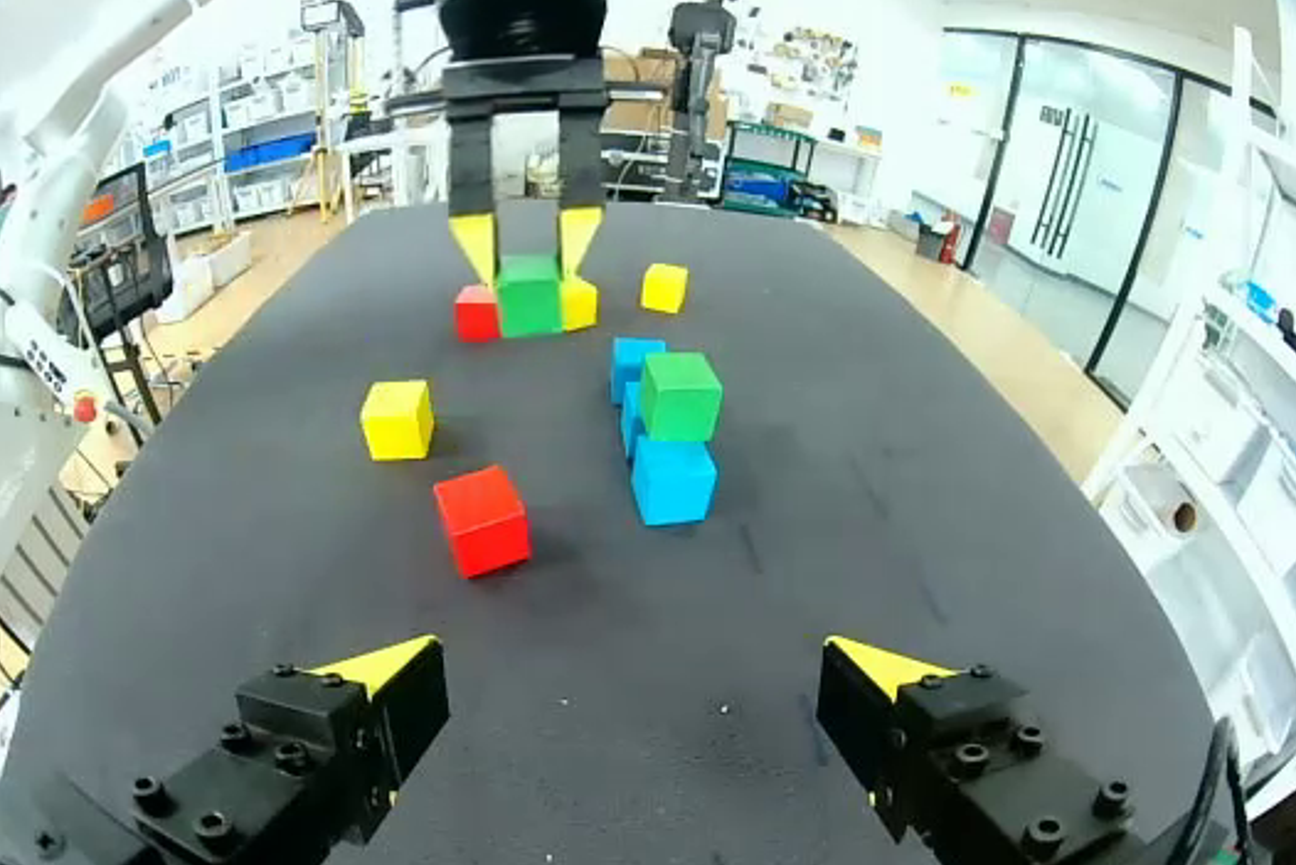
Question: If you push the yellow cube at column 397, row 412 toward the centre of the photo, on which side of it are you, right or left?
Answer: Left.

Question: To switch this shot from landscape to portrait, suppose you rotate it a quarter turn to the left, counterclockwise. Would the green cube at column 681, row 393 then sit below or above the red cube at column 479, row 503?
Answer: Above.

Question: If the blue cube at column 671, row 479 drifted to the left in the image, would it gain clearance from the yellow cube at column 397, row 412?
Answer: No.

